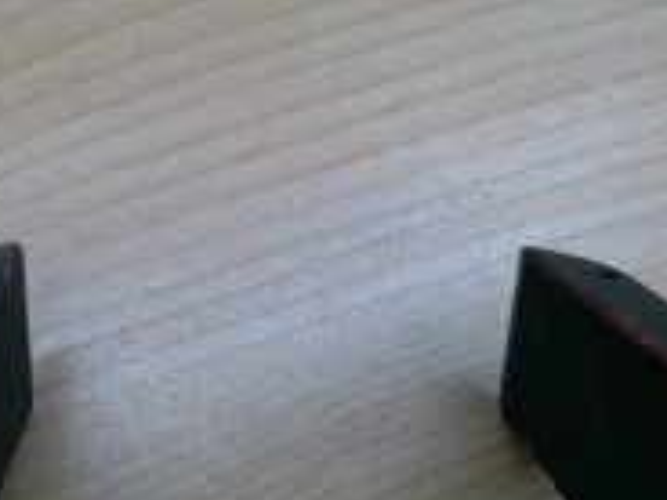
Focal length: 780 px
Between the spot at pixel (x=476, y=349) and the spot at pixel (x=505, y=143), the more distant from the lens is the spot at pixel (x=505, y=143).
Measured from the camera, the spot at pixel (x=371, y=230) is 0.12 m away.
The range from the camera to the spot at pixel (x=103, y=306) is 0.11 m.
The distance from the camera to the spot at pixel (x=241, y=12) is 0.14 m.
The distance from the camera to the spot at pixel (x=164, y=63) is 0.13 m.
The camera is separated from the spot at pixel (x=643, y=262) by 0.13 m.
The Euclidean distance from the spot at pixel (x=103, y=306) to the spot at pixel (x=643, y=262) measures 0.08 m.
